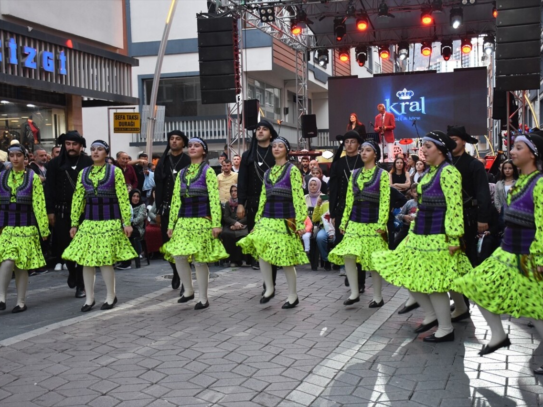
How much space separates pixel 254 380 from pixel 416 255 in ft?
6.20

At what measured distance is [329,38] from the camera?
75.3 ft

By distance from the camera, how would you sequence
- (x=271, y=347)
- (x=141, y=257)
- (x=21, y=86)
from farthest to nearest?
(x=21, y=86) → (x=141, y=257) → (x=271, y=347)

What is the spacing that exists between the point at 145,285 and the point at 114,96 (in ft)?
31.6

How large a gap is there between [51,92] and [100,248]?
10226mm

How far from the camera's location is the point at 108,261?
24.2 feet

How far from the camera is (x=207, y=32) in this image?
15.6 metres

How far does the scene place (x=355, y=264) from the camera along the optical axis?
7.34 m

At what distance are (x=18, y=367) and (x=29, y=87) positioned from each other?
35.5ft

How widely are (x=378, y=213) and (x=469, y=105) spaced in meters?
17.0

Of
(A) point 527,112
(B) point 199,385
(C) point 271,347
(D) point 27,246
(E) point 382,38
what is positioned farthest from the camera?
(A) point 527,112

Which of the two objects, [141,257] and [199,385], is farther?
[141,257]

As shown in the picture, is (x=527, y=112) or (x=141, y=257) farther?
(x=527, y=112)

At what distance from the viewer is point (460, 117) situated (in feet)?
74.8

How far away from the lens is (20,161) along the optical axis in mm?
7704

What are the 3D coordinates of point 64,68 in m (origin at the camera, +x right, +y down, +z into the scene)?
(-5.12, -3.33, 15.74)

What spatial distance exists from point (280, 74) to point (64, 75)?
44.1 ft

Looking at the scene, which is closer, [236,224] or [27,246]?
[27,246]

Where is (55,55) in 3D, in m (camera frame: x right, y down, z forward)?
(-5.25, -3.60, 15.47)

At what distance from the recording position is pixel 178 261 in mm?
7549

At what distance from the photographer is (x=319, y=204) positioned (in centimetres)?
1126

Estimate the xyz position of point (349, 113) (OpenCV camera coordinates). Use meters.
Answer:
(2.97, -3.40, 23.85)

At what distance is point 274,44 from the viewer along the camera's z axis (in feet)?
82.1
